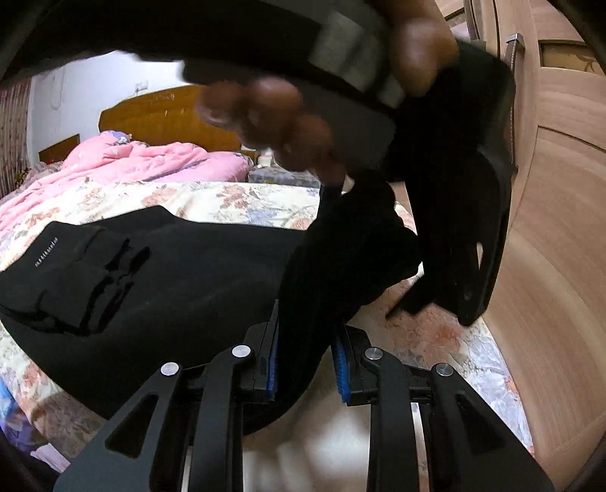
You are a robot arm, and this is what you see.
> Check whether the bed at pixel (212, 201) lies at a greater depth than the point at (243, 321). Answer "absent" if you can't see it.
yes
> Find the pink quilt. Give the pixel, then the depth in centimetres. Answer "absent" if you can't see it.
(125, 167), 88.8 cm
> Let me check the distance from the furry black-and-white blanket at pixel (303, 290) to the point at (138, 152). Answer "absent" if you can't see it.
absent
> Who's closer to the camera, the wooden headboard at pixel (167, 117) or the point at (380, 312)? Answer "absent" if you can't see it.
the point at (380, 312)
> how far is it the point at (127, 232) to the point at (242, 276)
20.1 cm
